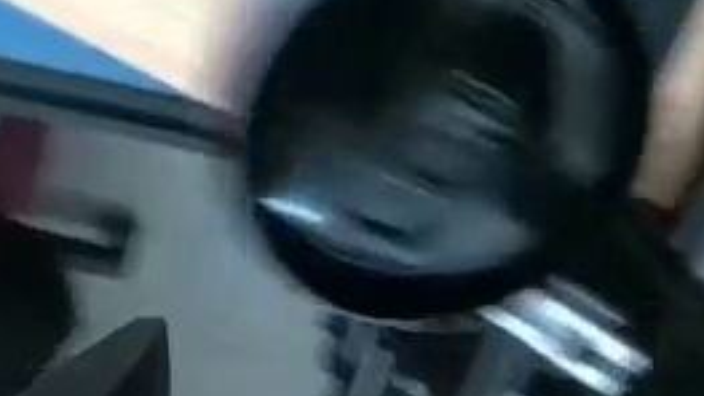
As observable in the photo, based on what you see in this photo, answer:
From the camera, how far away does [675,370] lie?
0.10 meters

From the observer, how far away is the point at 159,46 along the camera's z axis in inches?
9.82

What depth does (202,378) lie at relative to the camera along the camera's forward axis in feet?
4.38

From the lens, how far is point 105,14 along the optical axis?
0.24 m

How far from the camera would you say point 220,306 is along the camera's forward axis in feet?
4.17

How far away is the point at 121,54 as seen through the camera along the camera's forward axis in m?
0.25

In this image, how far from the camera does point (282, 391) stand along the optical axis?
4.507ft

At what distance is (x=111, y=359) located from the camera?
0.09 m

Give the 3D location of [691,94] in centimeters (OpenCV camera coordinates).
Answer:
(12.2, -3.7, 31.2)

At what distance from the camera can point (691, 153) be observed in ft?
1.07
